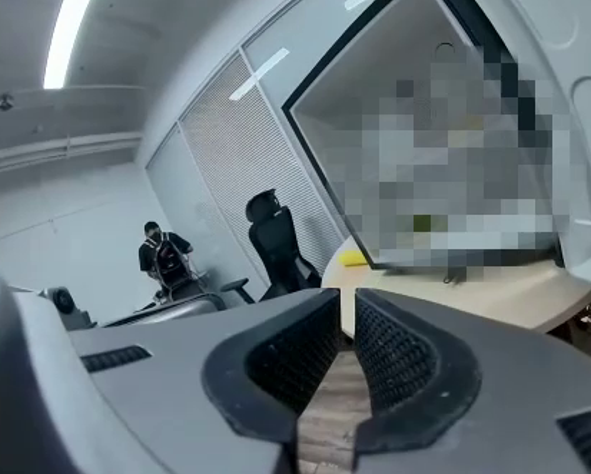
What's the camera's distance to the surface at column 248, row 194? 2.04 m from the camera.
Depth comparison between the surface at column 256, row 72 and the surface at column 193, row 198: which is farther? My answer is the surface at column 193, row 198.
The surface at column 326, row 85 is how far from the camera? Approximately 0.36 m.
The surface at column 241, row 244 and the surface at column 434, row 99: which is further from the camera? The surface at column 241, row 244 is further away.
